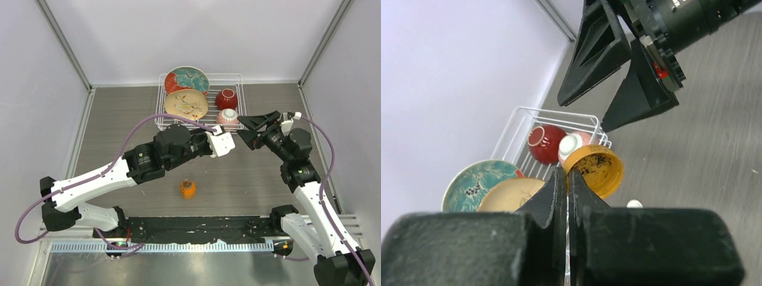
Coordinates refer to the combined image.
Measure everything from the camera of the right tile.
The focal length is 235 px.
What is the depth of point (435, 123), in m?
0.606
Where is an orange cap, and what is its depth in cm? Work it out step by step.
Pixel: (595, 170)
Edges: (573, 151), (620, 184)
Size in the image = sqrt((620 - 573)**2 + (184 - 151)**2) = 57 px
True size ~ 4.1 cm
Distance = focal length * true size / size in the image = 235 * 4.1 / 57 = 16.9 cm
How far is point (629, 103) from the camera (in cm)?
26.2
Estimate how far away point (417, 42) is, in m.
0.549
